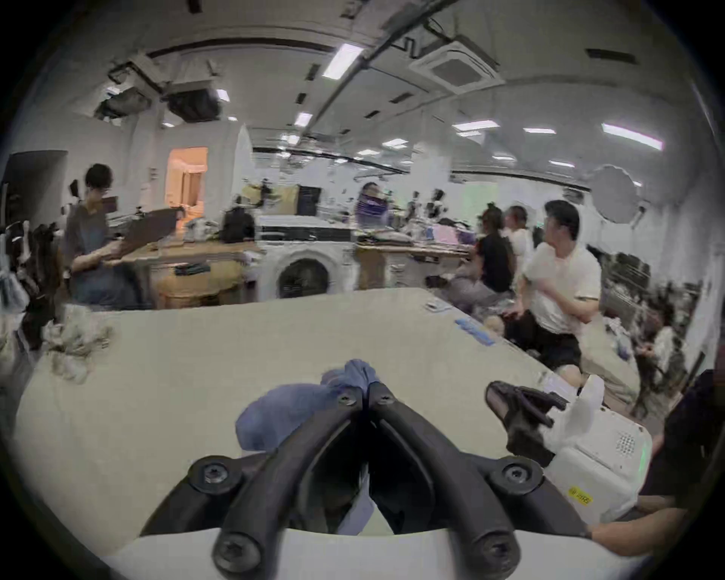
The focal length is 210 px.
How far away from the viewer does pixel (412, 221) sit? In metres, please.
5.29 meters
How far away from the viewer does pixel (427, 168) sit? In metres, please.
5.59 meters
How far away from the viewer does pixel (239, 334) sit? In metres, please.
0.63 meters
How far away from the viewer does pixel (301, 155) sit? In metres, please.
6.49 meters
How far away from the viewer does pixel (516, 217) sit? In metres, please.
1.50 meters
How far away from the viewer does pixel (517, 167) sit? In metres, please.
5.81 meters
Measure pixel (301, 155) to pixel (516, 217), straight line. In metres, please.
7.41 meters
